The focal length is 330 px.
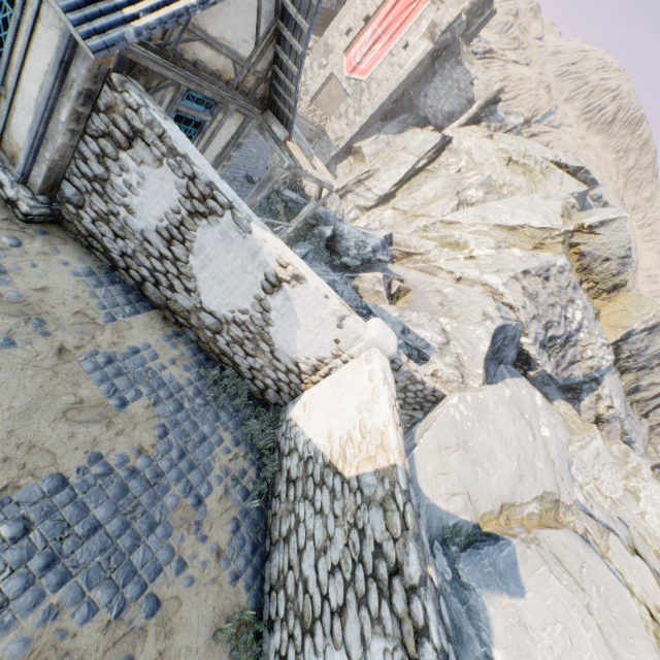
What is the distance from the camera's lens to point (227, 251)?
5918mm

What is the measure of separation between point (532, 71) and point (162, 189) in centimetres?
8941

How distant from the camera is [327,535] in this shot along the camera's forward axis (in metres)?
4.95

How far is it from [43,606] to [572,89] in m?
109

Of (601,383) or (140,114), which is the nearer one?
(140,114)

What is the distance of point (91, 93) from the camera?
5008 mm

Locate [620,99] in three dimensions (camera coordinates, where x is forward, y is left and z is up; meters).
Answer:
(76.81, -67.57, 53.65)

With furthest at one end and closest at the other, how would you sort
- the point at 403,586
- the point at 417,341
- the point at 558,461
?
1. the point at 417,341
2. the point at 558,461
3. the point at 403,586

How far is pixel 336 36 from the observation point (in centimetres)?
3241

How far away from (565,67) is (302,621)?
112 m

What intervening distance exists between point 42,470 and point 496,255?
1659 cm

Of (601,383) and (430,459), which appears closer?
(430,459)

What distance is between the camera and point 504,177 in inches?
1093

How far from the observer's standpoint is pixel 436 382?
308 inches

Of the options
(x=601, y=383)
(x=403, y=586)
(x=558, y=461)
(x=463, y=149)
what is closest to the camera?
(x=403, y=586)

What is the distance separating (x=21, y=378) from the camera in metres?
4.57

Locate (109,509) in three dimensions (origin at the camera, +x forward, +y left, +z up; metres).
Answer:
(4.48, 2.99, -2.44)

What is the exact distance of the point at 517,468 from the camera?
6.64m

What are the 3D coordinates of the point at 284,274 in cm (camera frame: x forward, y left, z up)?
(593, 82, 99)

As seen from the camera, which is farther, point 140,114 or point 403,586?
point 140,114

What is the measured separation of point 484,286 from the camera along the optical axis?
13359 millimetres

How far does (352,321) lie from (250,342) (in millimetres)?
2210

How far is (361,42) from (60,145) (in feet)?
120
